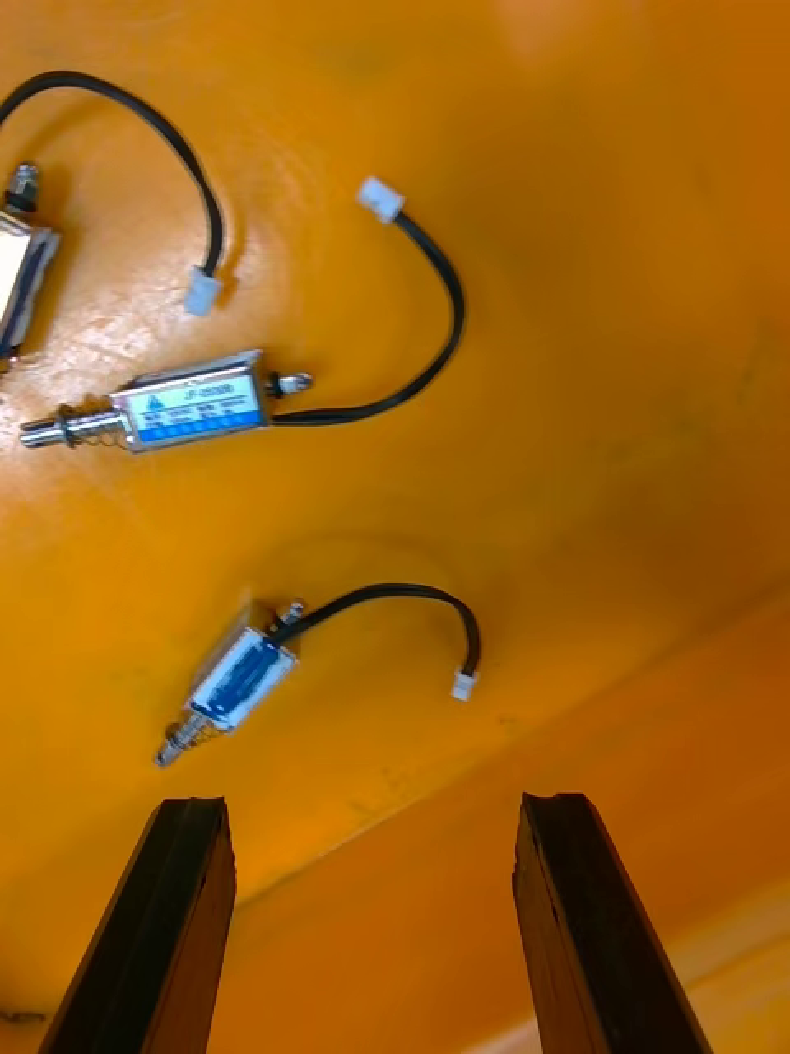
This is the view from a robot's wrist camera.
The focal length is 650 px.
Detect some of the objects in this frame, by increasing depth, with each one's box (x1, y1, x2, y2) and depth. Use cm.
small metal solenoid: [20, 349, 313, 453], 13.0 cm
small metal solenoid: [155, 601, 304, 767], 15.9 cm

